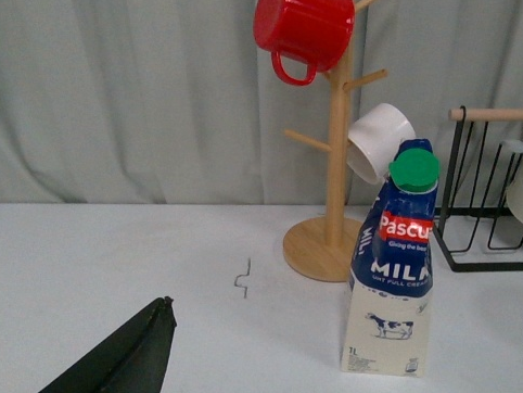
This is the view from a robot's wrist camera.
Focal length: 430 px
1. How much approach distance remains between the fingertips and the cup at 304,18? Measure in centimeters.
Roughly 31.7 centimeters.
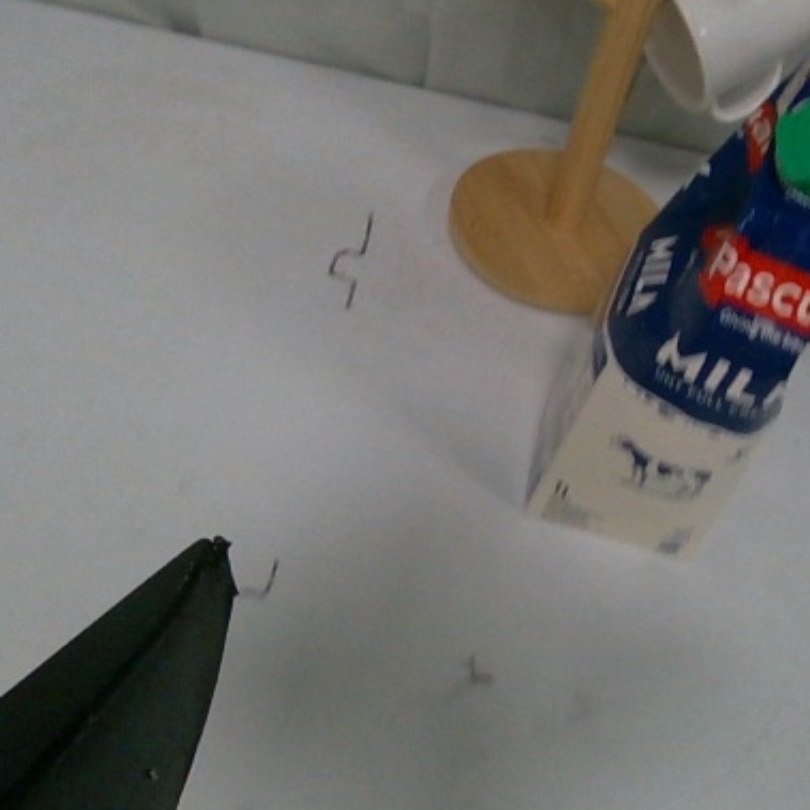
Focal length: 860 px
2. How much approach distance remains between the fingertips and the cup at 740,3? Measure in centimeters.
Roughly 32.4 centimeters.
